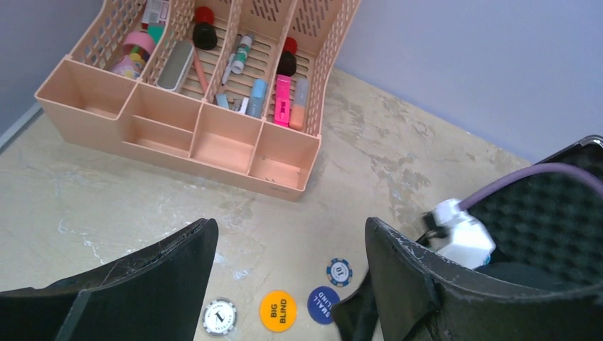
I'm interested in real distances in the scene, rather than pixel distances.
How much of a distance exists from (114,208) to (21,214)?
9.1cm

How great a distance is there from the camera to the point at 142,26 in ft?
1.658

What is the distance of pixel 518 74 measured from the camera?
21.78 inches

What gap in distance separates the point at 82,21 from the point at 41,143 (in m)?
0.220

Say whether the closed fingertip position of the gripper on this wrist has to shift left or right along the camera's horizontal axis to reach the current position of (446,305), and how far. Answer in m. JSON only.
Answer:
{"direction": "right", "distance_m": 0.038}

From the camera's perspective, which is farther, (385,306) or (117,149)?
(117,149)

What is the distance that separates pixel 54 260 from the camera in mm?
337

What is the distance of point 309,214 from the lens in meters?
0.466

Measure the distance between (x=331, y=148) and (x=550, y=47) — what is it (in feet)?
1.312

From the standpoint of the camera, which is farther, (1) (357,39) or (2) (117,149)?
(1) (357,39)

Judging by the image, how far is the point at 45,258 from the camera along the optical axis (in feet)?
1.098

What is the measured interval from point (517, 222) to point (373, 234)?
45.8cm

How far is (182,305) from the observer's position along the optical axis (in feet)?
0.348

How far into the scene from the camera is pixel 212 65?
52.6cm

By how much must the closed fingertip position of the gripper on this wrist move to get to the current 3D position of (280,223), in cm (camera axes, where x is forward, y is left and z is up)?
(29.5, 2.9, -4.7)

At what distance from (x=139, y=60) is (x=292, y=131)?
250 millimetres

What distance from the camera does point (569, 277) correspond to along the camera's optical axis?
44.7 cm

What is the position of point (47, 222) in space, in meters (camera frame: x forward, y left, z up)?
(0.350, 0.300, -0.057)

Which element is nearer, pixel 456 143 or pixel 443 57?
pixel 443 57

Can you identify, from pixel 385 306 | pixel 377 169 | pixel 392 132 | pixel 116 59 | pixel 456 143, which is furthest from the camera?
pixel 456 143

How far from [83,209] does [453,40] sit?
0.620 meters

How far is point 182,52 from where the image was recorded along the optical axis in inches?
18.56

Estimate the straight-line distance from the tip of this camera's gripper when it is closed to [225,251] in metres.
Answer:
0.282

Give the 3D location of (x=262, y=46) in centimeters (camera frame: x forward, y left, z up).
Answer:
(58.0, 8.2, 24.2)

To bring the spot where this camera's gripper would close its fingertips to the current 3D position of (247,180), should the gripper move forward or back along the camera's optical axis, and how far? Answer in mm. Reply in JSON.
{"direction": "forward", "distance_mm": 276}

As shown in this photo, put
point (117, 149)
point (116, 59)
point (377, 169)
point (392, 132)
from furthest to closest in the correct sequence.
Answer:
1. point (392, 132)
2. point (377, 169)
3. point (116, 59)
4. point (117, 149)

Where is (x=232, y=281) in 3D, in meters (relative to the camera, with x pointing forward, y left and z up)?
(0.387, 0.094, -0.137)
